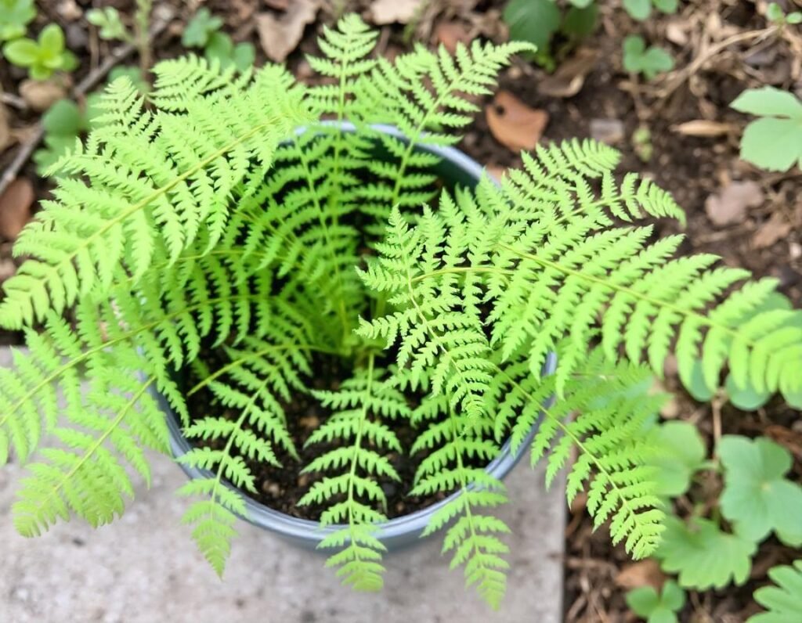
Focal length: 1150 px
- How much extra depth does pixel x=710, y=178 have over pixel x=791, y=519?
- 5.7 inches
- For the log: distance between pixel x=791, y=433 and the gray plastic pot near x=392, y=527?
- 13.5 inches
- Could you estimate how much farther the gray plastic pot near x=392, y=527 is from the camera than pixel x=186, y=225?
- 4.2 inches
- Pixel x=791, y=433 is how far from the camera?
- 33.4 inches
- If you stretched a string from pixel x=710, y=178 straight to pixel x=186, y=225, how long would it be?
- 19.4 inches
